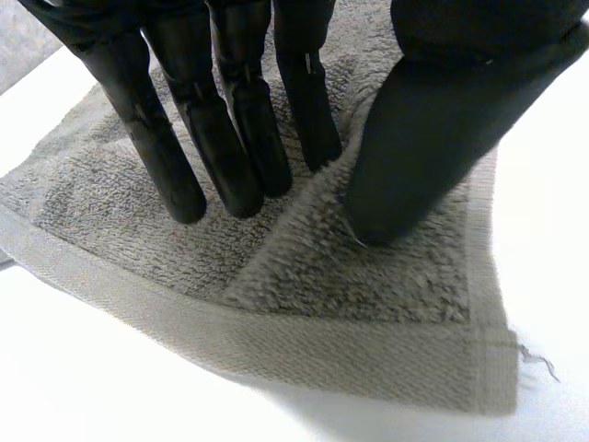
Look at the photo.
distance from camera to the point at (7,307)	7 in
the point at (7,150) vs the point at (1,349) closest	The point at (1,349)
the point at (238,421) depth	5 in
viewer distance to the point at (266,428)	5 in
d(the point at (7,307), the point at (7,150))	12 in
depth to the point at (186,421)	5 in
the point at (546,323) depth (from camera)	4 in
